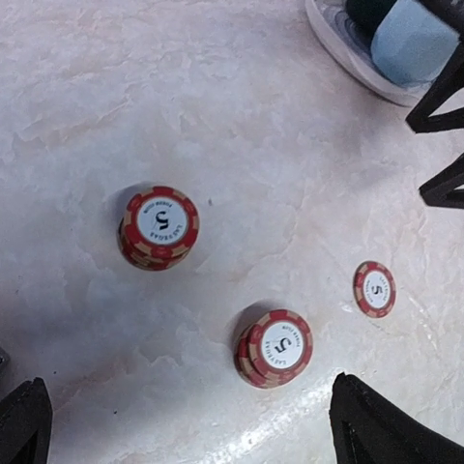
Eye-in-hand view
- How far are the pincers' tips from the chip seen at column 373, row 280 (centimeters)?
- 17.8 centimeters
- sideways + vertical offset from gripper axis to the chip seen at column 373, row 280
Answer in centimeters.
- right by 13.1 centimeters and down by 3.7 centimeters
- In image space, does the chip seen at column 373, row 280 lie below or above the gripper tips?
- above
